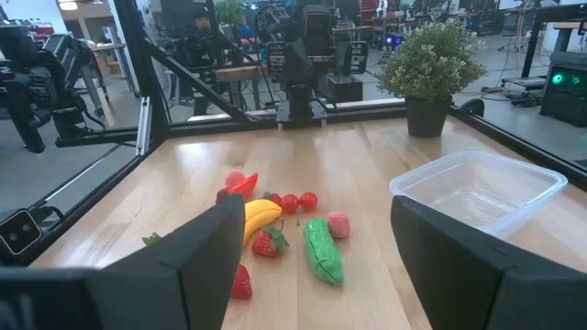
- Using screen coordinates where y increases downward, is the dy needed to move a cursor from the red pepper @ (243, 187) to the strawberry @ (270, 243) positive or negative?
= positive
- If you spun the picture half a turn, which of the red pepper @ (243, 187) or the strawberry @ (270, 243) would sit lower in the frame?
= the red pepper
